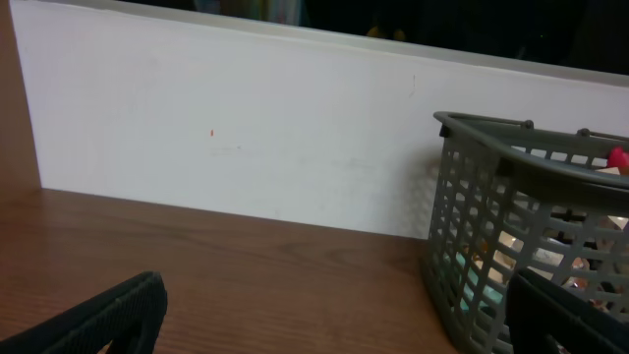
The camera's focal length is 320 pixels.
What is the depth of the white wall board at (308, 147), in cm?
62.9
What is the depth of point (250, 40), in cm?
56.5
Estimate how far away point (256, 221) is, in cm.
65.8
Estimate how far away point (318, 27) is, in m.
0.599
